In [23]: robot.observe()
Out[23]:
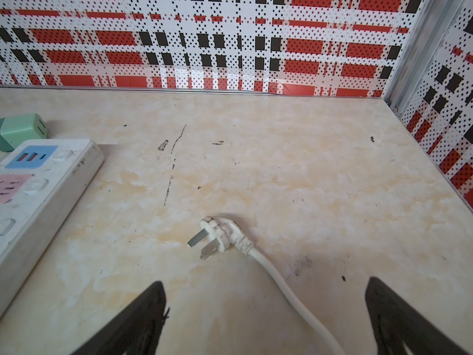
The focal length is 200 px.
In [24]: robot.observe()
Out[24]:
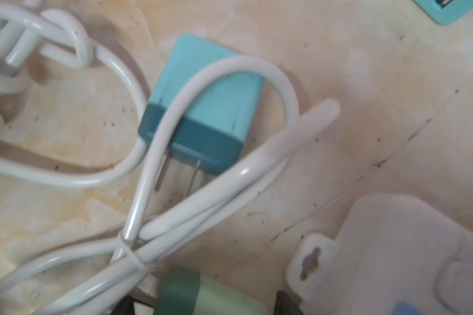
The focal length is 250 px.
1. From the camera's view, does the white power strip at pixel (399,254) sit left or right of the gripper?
right
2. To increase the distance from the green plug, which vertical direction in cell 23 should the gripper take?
down
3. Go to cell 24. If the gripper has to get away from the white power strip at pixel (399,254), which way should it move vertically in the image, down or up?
down
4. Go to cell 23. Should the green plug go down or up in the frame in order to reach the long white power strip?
down
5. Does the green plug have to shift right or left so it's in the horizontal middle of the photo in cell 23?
right
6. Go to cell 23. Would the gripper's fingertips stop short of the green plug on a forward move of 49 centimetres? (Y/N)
N
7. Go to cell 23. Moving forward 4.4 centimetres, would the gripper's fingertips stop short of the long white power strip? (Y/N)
Y
